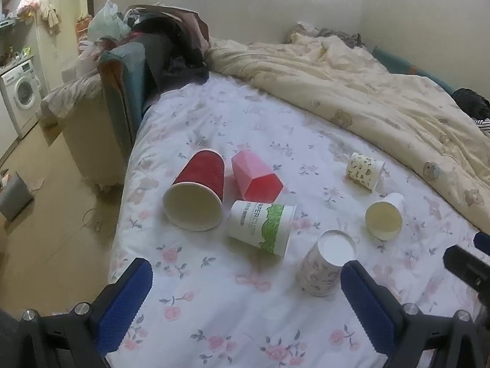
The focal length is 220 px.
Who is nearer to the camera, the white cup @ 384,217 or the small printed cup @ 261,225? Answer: The small printed cup.
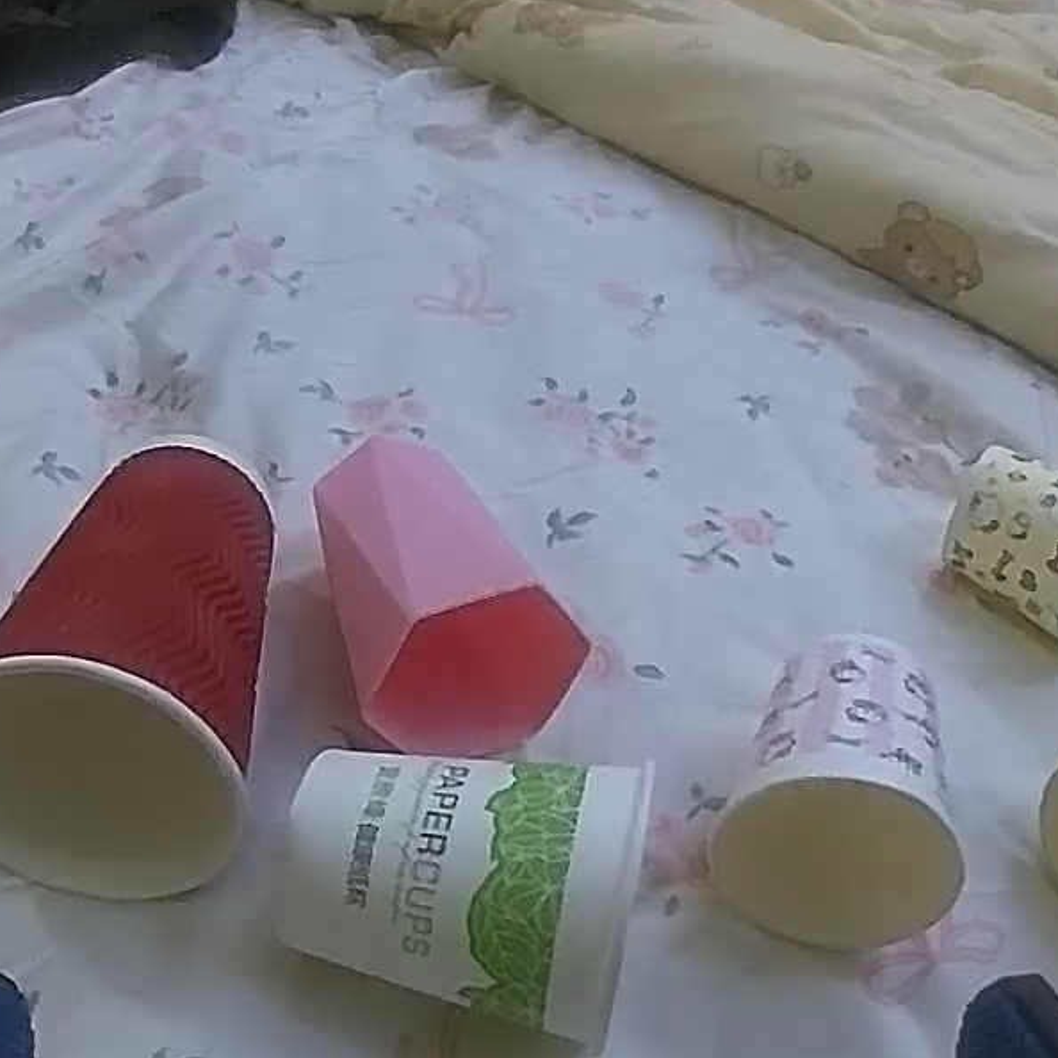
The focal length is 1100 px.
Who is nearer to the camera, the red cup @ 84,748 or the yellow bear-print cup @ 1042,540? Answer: The red cup.
